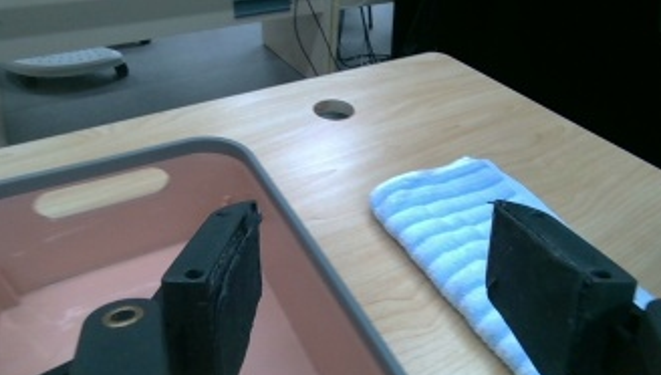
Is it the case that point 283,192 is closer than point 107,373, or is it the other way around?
point 107,373

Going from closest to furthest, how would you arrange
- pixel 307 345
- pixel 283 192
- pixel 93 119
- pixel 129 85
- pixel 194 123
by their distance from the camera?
pixel 307 345, pixel 283 192, pixel 194 123, pixel 93 119, pixel 129 85

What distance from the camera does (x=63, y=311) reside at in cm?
29.4

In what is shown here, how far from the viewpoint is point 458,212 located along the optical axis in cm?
37.2

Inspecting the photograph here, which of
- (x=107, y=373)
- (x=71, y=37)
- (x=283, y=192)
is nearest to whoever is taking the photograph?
(x=107, y=373)

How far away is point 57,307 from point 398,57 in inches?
57.67

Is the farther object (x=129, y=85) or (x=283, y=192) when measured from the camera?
(x=129, y=85)

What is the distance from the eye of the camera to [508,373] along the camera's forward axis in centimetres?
27.8

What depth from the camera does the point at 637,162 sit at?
479 millimetres

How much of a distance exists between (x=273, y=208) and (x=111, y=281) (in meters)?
0.142

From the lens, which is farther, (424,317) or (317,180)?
(317,180)

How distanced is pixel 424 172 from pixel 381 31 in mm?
1786

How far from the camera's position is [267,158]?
0.448m

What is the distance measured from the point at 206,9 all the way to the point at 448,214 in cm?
127.8

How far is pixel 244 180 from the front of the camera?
0.310m

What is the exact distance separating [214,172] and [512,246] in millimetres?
264

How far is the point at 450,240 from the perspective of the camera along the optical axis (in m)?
0.337

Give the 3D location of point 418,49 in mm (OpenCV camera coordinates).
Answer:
(298, -468, 1507)

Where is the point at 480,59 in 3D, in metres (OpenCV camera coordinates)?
(0.463, -0.393, 1.364)

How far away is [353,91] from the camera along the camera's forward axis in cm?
56.9

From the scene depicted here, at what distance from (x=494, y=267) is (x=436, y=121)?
44.5 centimetres

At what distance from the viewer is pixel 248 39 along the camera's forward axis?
2.164m

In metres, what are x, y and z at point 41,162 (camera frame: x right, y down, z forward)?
(-0.282, -0.025, 0.425)
